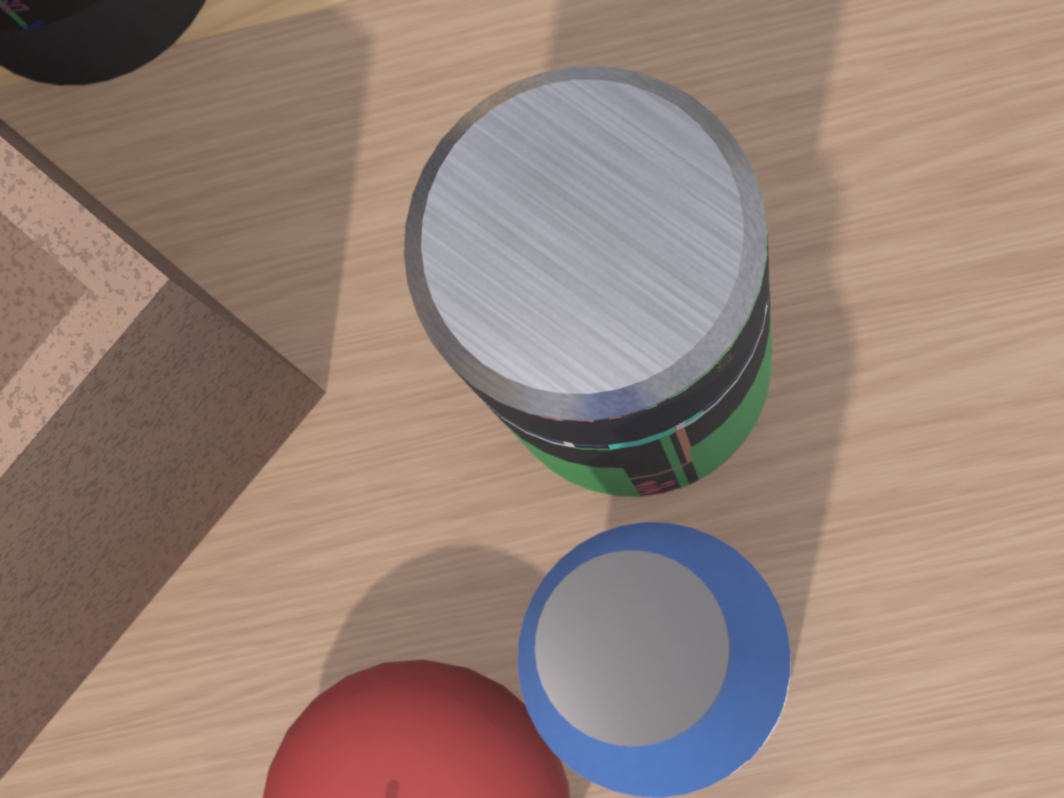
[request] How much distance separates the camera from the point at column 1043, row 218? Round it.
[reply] About 44 cm.
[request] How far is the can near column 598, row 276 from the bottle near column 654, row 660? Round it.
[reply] About 8 cm.
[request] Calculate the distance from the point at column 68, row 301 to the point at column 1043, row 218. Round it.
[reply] About 24 cm.
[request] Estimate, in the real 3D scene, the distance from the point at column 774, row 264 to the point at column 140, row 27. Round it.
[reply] About 17 cm.
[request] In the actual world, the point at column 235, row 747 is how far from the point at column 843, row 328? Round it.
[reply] About 18 cm.
